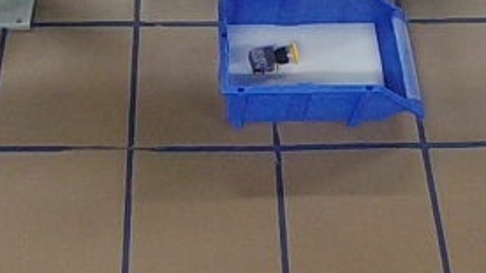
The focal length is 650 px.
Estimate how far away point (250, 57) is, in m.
1.10
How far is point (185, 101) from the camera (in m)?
1.11
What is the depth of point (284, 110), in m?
1.05
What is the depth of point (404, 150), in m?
1.06
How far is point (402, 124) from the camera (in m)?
1.08
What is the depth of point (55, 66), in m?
1.14
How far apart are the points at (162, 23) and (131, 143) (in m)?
0.24
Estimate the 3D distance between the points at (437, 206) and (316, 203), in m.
0.19
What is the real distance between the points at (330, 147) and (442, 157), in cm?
18.1
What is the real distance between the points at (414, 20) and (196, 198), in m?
0.52
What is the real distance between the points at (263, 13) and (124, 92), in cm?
27.4
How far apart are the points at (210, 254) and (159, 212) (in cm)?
10.2
